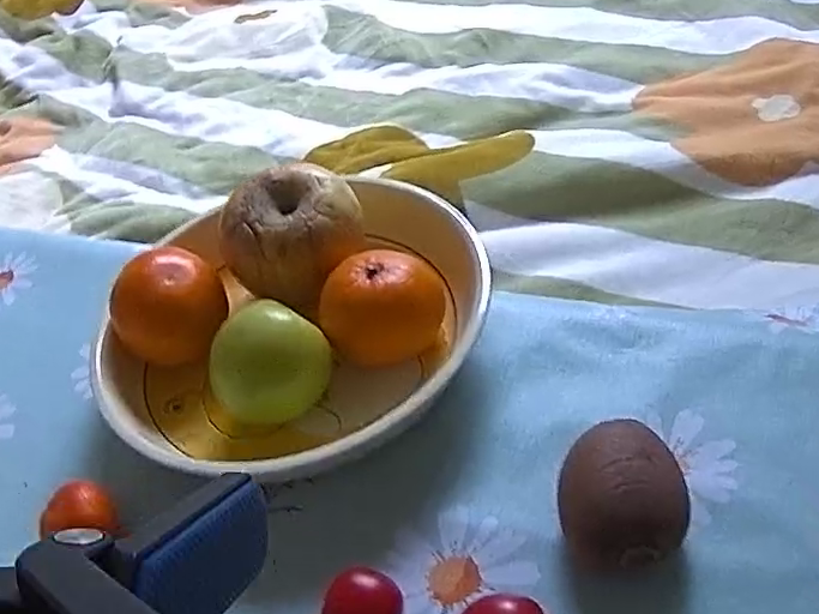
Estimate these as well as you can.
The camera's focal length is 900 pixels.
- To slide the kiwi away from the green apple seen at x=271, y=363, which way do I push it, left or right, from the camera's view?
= right
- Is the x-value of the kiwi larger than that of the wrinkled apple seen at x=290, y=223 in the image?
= yes
